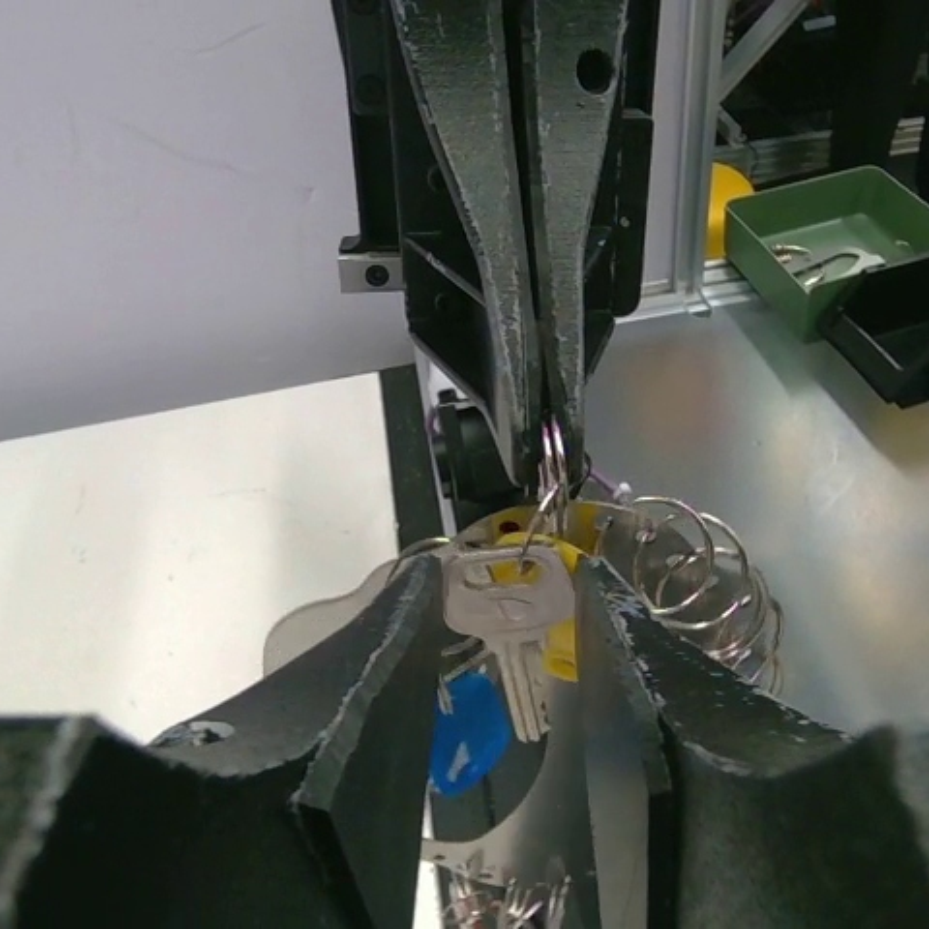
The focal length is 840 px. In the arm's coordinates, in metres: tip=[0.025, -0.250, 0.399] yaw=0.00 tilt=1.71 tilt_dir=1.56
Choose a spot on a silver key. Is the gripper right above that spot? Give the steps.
Silver key: pixel (511, 624)
Going straight down, the gripper lands at: (517, 624)
Error right in the image ≈ -0.002 m
Error up in the image ≈ 0.003 m
Image right, in the arm's axes = (cos(yaw), sin(yaw)) = (cos(0.00), sin(0.00)) = (1.000, 0.000)
Image up, in the arm's axes = (-sin(yaw), cos(yaw)) = (0.000, 1.000)
Move = error right * image right + error up * image up = -0.002 * (1.000, 0.000) + 0.003 * (0.000, 1.000) = (-0.002, 0.003) m
New position = tip + move = (0.025, -0.250) + (-0.002, 0.003) = (0.023, -0.247) m
Distance to move = sqrt((-0.002)^2 + 0.003^2) = 0.004 m
Lined up (within 0.02 m)? 0.004 < 0.02, so yes
